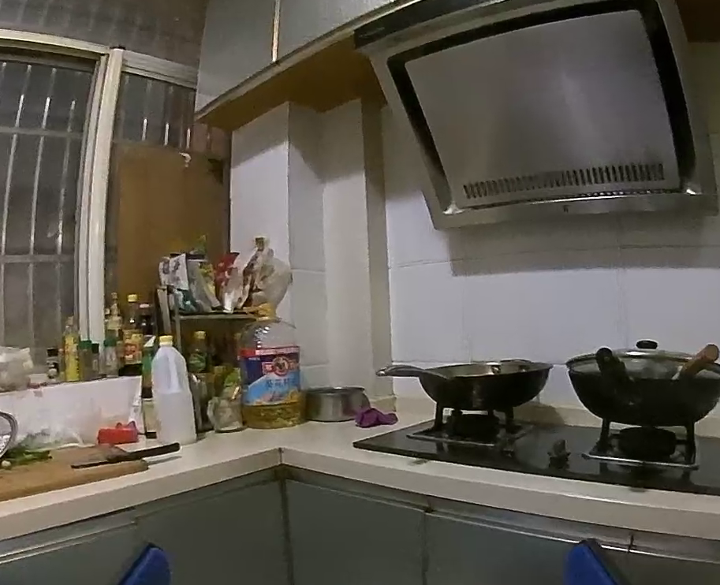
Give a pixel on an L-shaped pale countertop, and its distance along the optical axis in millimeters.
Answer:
[530,488], 682 millimeters

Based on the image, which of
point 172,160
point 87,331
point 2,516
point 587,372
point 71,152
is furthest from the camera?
point 172,160

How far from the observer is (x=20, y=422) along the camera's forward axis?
0.982m

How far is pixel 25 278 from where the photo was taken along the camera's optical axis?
51.53 inches

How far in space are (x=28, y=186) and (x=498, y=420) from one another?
1.620 m

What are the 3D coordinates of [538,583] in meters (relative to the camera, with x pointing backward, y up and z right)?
(-0.649, -0.464, 0.299)

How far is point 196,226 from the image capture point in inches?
66.34

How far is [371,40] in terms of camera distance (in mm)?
1095

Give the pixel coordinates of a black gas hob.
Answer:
(544,450)

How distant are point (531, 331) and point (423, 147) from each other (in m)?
0.566

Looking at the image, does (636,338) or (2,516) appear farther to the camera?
(636,338)

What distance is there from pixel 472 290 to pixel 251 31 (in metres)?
1.118

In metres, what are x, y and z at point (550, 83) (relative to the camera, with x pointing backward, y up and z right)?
(-0.962, 0.494, 0.414)

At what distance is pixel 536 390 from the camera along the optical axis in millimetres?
1000

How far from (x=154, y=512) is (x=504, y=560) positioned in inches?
25.88

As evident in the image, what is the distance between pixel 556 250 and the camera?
1218mm

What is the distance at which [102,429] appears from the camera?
1.098m

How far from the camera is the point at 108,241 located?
1419 mm

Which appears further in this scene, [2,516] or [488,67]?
[488,67]
